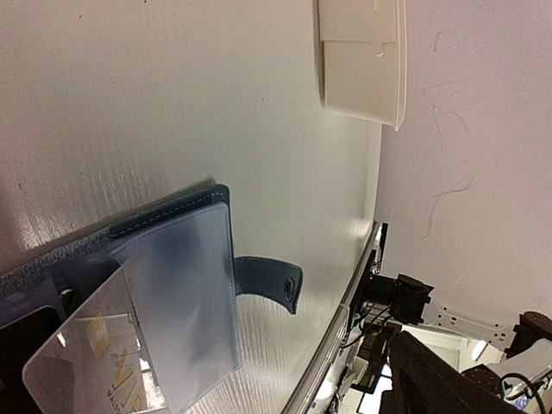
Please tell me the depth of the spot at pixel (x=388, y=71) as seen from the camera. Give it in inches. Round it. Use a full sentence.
Seen from the camera, the spot at pixel (x=388, y=71) lies at a depth of 7in.
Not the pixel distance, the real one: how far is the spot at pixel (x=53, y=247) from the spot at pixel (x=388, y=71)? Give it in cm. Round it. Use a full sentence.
The direct distance between the spot at pixel (x=53, y=247) and the spot at pixel (x=388, y=71) works out to 22cm.
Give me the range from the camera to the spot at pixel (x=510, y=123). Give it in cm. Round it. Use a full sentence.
The estimated depth of the spot at pixel (x=510, y=123) from the camera is 46cm.
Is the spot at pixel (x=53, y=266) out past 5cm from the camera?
Yes
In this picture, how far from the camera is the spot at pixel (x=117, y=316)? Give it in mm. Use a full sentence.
In camera coordinates, the spot at pixel (x=117, y=316) has a depth of 78mm.
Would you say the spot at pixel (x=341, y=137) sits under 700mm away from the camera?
Yes
